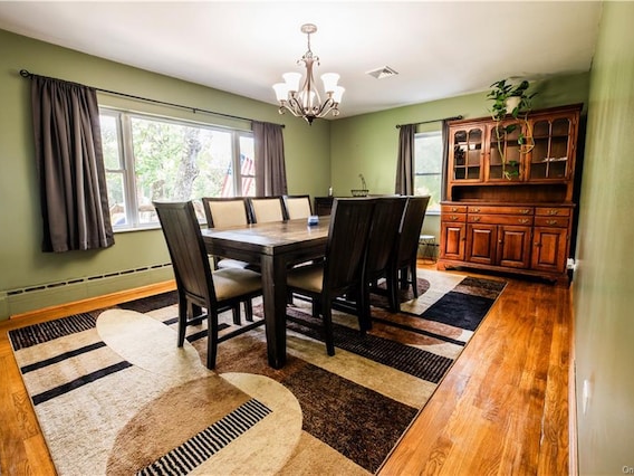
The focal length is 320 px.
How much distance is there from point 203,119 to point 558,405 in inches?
172

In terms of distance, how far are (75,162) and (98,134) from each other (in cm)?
37

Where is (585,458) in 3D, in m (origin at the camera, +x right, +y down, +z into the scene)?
(0.85, 0.70, 1.01)

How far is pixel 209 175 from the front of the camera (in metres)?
4.34

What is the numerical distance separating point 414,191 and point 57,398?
15.8 ft

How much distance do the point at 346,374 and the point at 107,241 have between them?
9.28ft

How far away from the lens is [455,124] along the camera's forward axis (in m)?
4.26

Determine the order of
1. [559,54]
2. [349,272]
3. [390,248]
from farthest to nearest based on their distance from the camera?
1. [559,54]
2. [390,248]
3. [349,272]

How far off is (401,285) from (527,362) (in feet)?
5.19

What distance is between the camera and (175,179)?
4.01 metres

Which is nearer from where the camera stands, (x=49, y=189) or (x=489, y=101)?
(x=49, y=189)

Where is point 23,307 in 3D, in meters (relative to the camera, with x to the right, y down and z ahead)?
(-2.62, 0.62, 2.91)

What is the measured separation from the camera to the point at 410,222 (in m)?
2.88

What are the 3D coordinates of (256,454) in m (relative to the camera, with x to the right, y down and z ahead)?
(-0.25, 0.89, 1.34)

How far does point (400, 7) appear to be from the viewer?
92.9 inches

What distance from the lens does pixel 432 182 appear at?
5073 mm

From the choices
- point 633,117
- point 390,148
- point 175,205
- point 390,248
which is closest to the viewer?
point 633,117

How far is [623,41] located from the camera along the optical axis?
110cm

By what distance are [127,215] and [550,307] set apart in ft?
14.5

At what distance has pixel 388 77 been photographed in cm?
383

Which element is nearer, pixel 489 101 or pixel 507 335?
pixel 507 335

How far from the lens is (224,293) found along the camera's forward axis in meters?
2.02

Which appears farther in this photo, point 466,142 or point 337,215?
point 466,142
